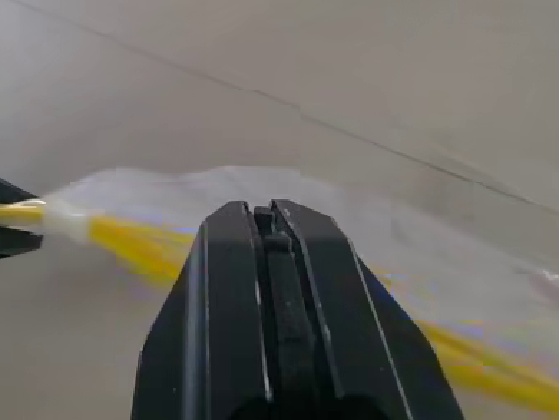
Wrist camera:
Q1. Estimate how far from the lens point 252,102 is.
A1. 33.4cm.

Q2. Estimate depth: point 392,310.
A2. 7.1cm.

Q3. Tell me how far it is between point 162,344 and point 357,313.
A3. 2.3cm.

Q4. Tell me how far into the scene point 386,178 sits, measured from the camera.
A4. 29.2cm.

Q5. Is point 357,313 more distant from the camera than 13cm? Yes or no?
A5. No.

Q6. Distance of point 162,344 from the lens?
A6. 6.6cm.

